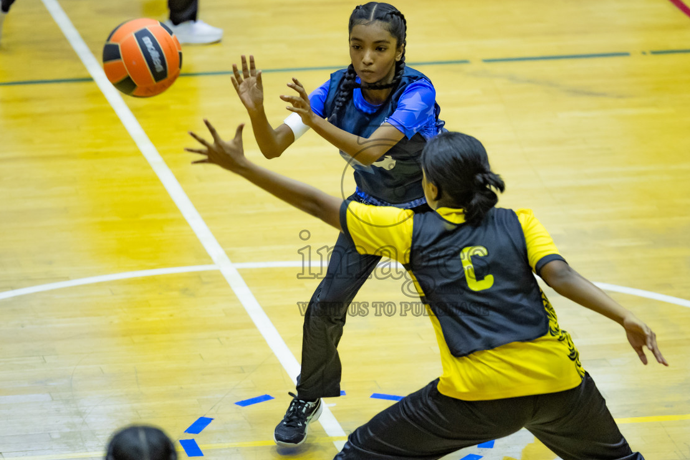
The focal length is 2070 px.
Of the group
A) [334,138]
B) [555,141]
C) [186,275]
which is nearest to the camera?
[334,138]

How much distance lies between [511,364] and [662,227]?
239 inches

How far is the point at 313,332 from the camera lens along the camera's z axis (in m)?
8.43

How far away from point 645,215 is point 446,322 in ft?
20.3

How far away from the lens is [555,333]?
6441mm

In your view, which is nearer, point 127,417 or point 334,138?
point 334,138

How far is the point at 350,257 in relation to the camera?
8244 mm

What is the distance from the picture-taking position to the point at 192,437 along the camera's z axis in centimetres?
885

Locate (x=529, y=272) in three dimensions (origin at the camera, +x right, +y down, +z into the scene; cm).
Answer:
(57, 13, 643)

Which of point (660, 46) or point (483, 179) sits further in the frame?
point (660, 46)

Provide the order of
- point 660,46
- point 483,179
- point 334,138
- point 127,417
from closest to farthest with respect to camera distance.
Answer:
point 483,179 → point 334,138 → point 127,417 → point 660,46

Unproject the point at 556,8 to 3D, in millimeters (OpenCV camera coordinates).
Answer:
(1802, -1890, 17642)

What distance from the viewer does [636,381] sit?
9716 mm

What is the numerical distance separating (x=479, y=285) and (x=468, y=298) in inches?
2.1

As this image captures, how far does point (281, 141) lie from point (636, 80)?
822 cm

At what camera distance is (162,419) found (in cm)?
905

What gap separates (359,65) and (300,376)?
5.26ft

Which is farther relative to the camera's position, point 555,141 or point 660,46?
point 660,46

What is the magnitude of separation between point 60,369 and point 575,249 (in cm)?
337

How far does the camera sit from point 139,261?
11452 mm

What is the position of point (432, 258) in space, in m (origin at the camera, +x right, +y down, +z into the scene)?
(0.27, 0.09, 6.40)

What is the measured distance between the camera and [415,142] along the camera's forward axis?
8.06m

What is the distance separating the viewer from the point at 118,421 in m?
9.01
